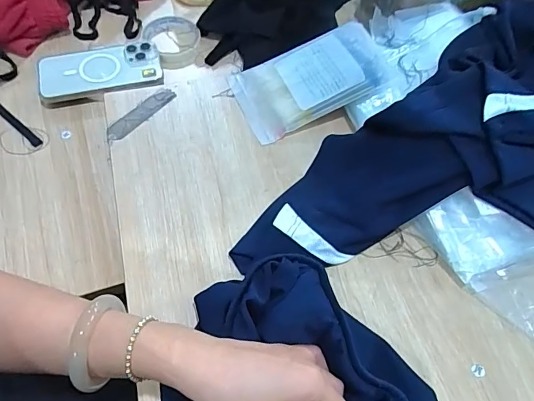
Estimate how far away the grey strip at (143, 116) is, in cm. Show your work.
Edge pixels: (107, 138), (172, 90)
Real size ≈ 9.8 cm
Size in the image = √((172 − 107)² + (138 − 90)²) = 81 px
Focal length ≈ 420 px
Distance from the camera = focal length × real size / size in the image = 420 × 9.8 / 81 = 50.8 cm
